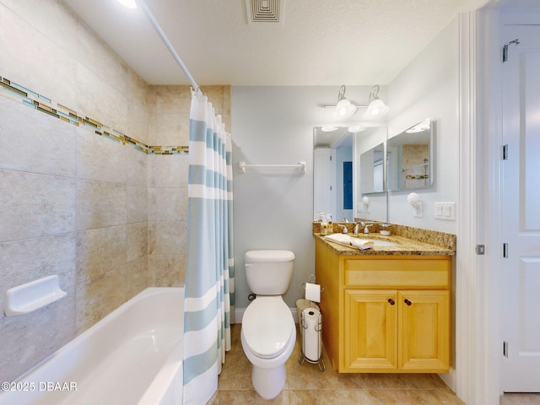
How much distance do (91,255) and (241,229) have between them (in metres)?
1.08

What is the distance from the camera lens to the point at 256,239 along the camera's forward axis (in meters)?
1.85

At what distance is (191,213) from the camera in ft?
3.40

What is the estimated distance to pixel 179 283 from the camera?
183 centimetres

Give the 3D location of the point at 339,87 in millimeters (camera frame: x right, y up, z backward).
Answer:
(680, 1125, -1852)

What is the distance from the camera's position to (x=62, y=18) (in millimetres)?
1061

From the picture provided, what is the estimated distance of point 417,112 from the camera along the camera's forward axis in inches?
58.6

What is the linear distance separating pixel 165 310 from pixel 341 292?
152 cm

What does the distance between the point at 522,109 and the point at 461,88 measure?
1.19 ft

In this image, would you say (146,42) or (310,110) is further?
(310,110)

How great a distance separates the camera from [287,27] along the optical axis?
1231mm

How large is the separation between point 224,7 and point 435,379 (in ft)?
8.84

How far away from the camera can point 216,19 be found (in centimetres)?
119

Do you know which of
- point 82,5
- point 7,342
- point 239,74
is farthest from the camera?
point 239,74

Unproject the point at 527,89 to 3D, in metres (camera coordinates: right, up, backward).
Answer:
(1.50, 0.66, -1.10)

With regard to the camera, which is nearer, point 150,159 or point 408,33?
point 408,33

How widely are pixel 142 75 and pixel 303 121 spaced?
1.53 meters

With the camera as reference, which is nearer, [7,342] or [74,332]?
[7,342]

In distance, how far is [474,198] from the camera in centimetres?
107

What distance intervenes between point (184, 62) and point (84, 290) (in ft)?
5.86

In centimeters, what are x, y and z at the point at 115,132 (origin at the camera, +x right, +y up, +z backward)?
(-116, 53, -142)

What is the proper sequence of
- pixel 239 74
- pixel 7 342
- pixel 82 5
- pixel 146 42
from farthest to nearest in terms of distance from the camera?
pixel 239 74
pixel 146 42
pixel 82 5
pixel 7 342

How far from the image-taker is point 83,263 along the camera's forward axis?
3.83 ft
